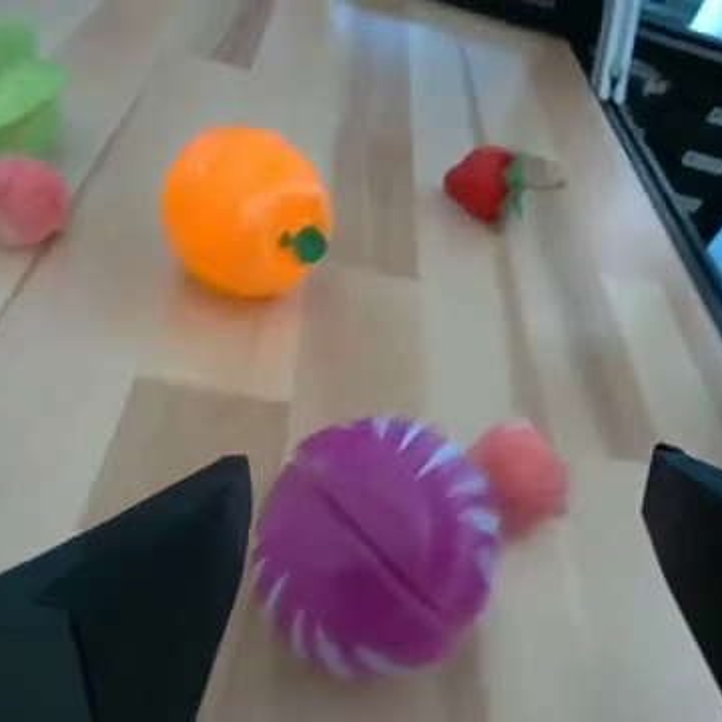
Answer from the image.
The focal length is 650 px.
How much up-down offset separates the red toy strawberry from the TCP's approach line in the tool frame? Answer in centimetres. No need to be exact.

3 cm up

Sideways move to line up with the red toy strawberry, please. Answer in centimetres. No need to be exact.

3 cm to the right

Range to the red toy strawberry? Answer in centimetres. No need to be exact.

29 cm

